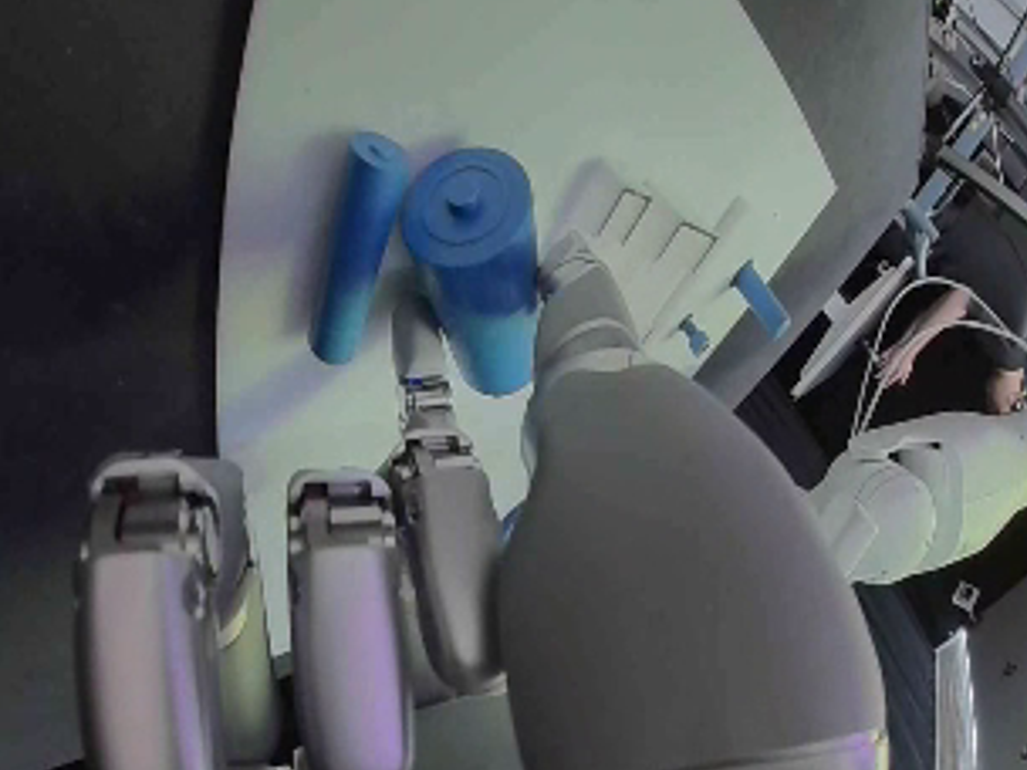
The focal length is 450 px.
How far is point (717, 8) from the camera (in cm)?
11.9
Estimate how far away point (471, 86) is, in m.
0.100
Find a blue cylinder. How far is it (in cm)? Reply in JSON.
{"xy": [376, 170], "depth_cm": 9.1}
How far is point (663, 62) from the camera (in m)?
0.126
